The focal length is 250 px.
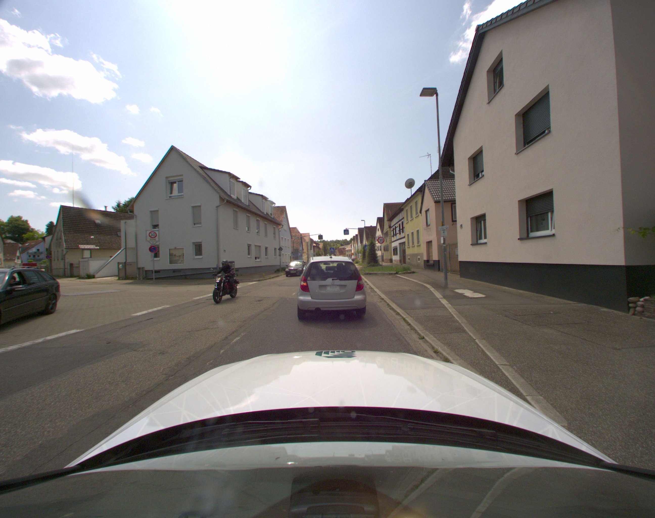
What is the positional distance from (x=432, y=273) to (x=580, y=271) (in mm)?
10694

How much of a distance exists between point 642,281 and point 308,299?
273 inches

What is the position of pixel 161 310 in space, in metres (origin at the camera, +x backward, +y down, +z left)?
(-7.67, 1.65, 5.35)

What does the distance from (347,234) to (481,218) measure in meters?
28.8

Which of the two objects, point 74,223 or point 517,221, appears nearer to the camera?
point 517,221

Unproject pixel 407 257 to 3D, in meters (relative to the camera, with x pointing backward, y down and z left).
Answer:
(-29.47, -0.01, -9.03)

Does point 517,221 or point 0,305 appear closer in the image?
point 0,305

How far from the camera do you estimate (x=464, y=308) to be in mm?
6405

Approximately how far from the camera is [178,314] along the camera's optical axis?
7066 millimetres

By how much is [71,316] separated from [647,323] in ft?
43.1

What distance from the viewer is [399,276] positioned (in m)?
17.0

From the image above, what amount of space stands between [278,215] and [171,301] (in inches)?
1198

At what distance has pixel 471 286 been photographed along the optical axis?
9656mm

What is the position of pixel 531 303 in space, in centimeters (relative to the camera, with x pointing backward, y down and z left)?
(-622, 116, -507)

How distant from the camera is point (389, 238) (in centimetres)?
4357

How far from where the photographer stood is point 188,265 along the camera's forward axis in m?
20.6

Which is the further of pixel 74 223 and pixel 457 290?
pixel 74 223

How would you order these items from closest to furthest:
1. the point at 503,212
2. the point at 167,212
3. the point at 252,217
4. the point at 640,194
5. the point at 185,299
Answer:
the point at 640,194 < the point at 503,212 < the point at 185,299 < the point at 167,212 < the point at 252,217

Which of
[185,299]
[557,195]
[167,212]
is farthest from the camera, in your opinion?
[167,212]

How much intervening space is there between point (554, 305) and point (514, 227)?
3394mm

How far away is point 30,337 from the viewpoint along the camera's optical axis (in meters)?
5.09

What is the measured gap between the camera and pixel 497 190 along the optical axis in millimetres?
9292

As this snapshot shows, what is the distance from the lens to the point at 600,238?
17.8 ft
